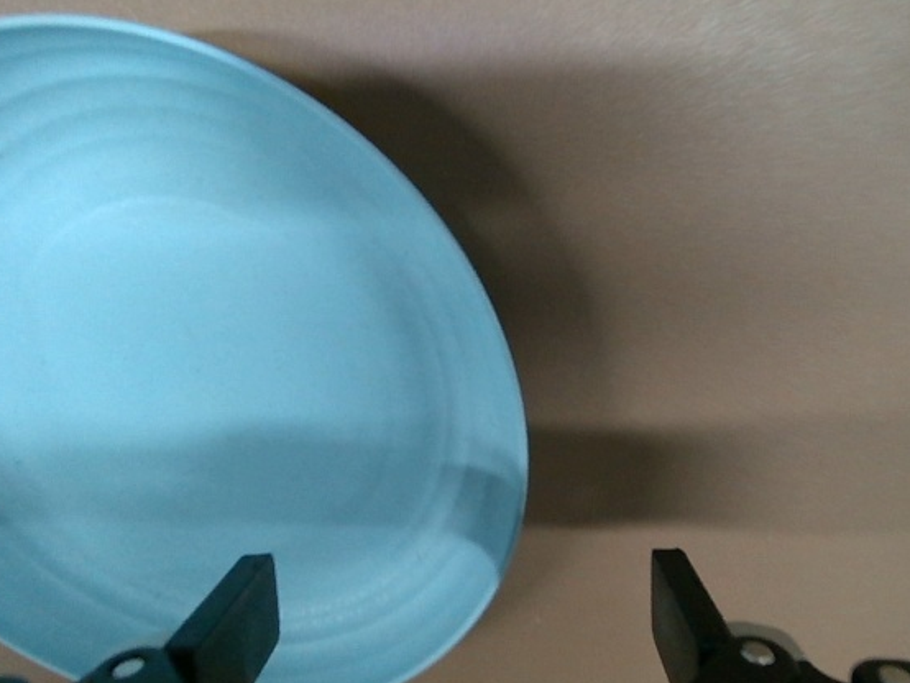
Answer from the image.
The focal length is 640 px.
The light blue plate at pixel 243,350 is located 8.4 centimetres from the end effector's fingertips.
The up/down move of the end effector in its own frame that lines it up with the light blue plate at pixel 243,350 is 5.2 centimetres up.
